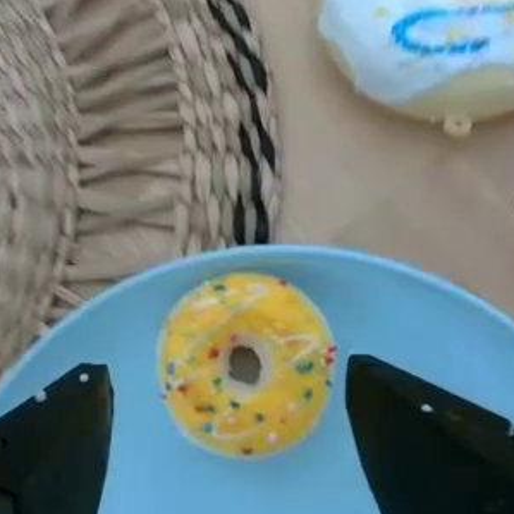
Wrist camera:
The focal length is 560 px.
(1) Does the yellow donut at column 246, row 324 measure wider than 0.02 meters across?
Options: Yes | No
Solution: Yes
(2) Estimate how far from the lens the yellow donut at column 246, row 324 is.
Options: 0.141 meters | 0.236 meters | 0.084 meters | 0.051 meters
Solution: 0.141 meters
